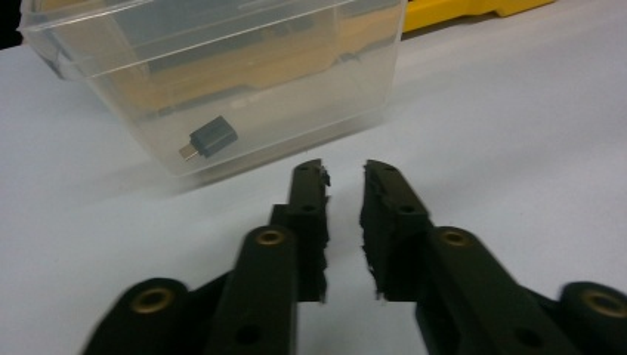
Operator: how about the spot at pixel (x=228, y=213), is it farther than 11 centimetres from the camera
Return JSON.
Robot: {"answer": true}
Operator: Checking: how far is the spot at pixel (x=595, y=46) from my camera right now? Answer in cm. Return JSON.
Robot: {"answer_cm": 21.1}
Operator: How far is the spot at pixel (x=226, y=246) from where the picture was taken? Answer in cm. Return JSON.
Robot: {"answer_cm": 15.2}
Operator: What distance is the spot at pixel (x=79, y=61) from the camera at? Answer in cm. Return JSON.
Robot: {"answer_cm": 9.1}
